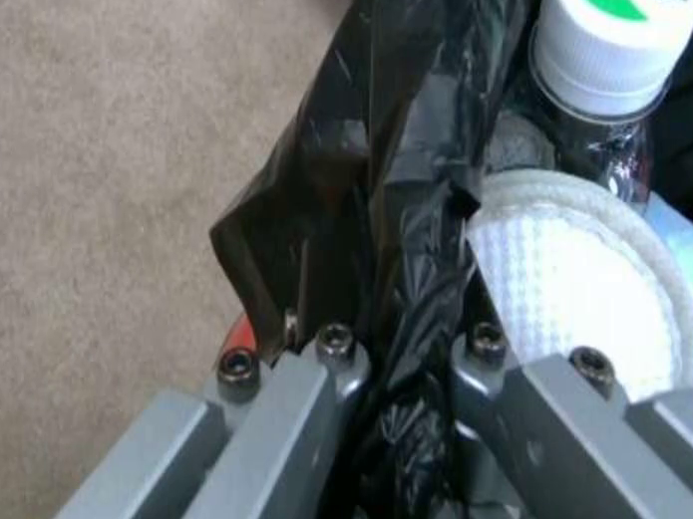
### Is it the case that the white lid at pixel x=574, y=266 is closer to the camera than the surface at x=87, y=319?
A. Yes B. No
A

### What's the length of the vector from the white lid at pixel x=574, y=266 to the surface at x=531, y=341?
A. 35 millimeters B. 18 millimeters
B

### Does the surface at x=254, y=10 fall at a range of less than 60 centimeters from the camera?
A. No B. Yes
A

